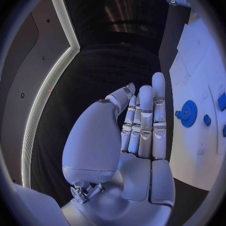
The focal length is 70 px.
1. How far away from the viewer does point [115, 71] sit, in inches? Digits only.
29.5
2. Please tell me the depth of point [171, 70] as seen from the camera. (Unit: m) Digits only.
0.252
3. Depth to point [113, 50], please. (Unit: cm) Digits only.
89.4
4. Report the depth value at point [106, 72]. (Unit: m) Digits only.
0.770
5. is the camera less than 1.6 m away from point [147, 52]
yes
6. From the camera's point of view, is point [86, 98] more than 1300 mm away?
no
